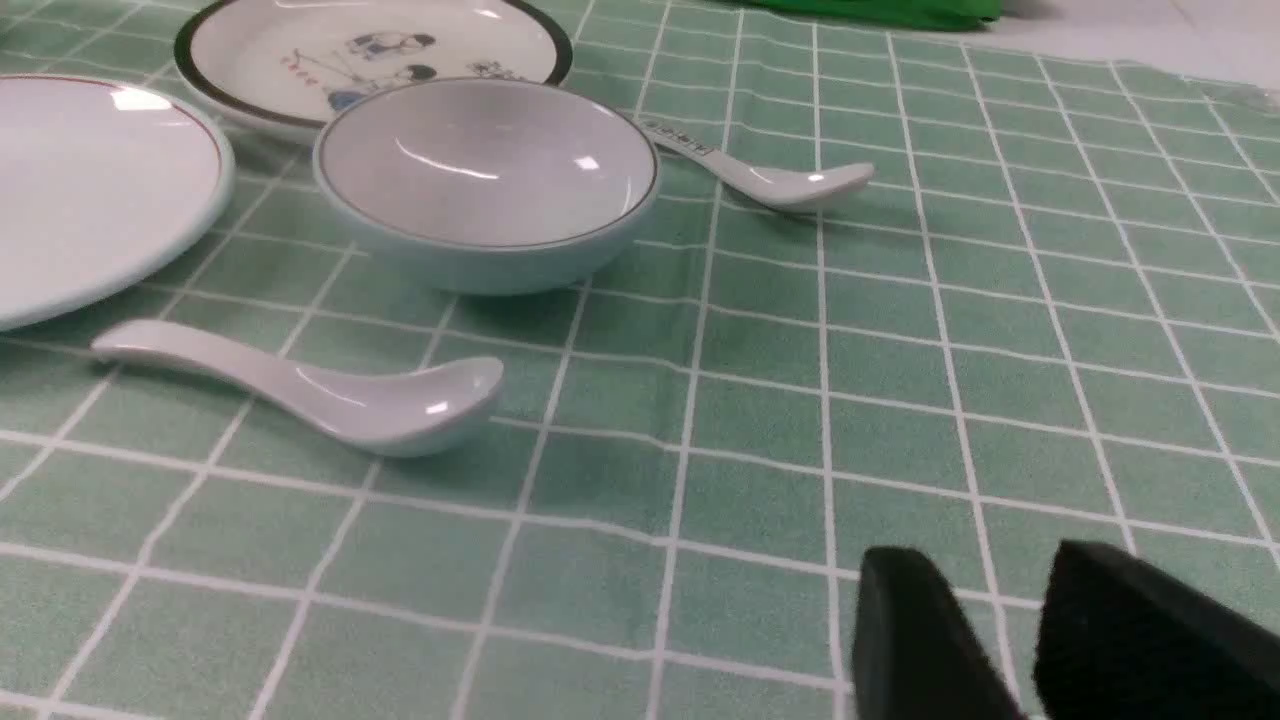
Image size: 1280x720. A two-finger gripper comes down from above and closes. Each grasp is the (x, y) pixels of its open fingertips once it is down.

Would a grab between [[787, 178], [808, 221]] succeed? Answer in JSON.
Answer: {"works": false, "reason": "slips"}

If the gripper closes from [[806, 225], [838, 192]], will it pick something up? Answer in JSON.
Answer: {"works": true}

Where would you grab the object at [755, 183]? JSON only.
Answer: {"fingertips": [[831, 235], [860, 197]]}

